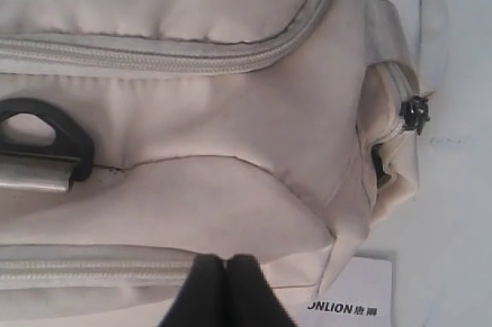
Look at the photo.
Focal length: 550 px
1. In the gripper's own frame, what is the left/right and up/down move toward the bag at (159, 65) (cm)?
left 2.3cm / up 2.9cm
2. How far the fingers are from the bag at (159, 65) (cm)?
approximately 10.5cm
